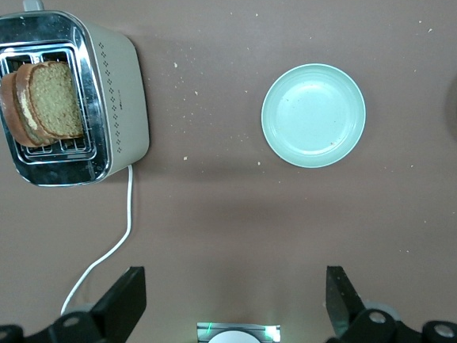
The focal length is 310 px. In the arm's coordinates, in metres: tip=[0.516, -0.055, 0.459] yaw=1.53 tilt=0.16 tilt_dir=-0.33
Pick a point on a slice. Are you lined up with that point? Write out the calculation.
Slice: pixel (46, 93)
Going straight down, the gripper lands at: (261, 132)
Gap right in the image ~ -0.280 m
Gap up in the image ~ 0.089 m
Image right, in the arm's axes = (cos(yaw), sin(yaw)) = (cos(1.53), sin(1.53)) = (0.041, 0.999)
Image up, in the arm's axes = (-sin(yaw), cos(yaw)) = (-0.999, 0.041)
Move = gap right * image right + gap up * image up = -0.280 * (0.041, 0.999) + 0.089 * (-0.999, 0.041) = (-0.100, -0.276) m
New position = tip + move = (0.516, -0.055) + (-0.100, -0.276) = (0.416, -0.331) m
Distance to move = sqrt((-0.100)**2 + (-0.276)**2) = 0.294 m
Lined up (within 0.02 m)? 0.294 >= 0.02, so no
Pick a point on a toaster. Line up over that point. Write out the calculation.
Toaster: pixel (99, 54)
Going straight down, the gripper lands at: (261, 132)
Gap right in the image ~ -0.228 m
Gap up in the image ~ 0.142 m
Image right, in the arm's axes = (cos(yaw), sin(yaw)) = (cos(1.53), sin(1.53)) = (0.041, 0.999)
Image up, in the arm's axes = (-sin(yaw), cos(yaw)) = (-0.999, 0.041)
Move = gap right * image right + gap up * image up = -0.228 * (0.041, 0.999) + 0.142 * (-0.999, 0.041) = (-0.151, -0.222) m
New position = tip + move = (0.516, -0.055) + (-0.151, -0.222) = (0.365, -0.277) m
Distance to move = sqrt((-0.151)**2 + (-0.222)**2) = 0.268 m
Lined up to begin with (within 0.02 m)? 0.268 >= 0.02, so no
